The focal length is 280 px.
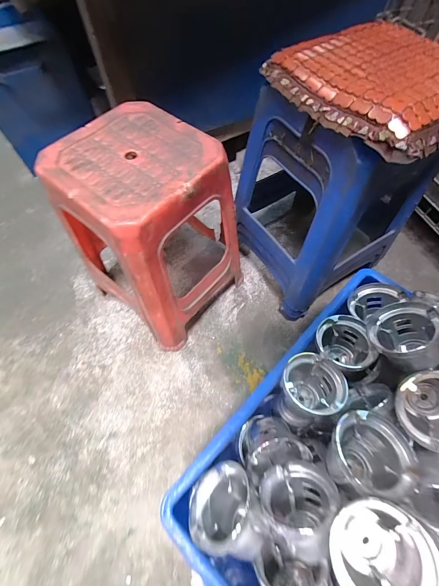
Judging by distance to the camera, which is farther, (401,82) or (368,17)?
(368,17)

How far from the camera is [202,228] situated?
71.9 centimetres

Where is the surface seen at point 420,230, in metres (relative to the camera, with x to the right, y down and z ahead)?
(0.648, -0.202, 0.904)

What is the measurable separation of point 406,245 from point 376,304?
513mm

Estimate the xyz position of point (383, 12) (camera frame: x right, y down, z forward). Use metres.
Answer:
(0.434, -0.743, 0.745)

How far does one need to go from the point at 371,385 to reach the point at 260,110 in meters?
0.512

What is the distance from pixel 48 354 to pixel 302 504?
674 millimetres

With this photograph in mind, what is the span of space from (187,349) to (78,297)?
14.05 inches

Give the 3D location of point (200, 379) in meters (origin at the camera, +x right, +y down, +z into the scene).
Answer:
(-0.048, 0.220, 0.715)

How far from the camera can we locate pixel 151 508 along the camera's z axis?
0.588 meters

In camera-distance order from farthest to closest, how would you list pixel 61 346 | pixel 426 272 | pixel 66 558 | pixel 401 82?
1. pixel 426 272
2. pixel 61 346
3. pixel 66 558
4. pixel 401 82

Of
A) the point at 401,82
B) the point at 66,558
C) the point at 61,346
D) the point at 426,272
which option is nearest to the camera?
the point at 401,82

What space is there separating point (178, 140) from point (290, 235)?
526 millimetres

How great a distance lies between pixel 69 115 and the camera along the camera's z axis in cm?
92.1

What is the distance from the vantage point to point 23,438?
2.116 feet

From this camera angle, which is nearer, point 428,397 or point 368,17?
point 428,397

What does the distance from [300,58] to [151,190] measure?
0.310m

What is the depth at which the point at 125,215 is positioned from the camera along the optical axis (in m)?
0.418

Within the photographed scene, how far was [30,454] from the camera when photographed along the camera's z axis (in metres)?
0.630

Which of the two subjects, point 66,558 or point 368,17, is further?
point 368,17

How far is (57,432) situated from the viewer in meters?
0.652

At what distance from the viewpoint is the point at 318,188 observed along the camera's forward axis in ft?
1.604

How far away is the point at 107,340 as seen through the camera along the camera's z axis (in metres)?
0.757
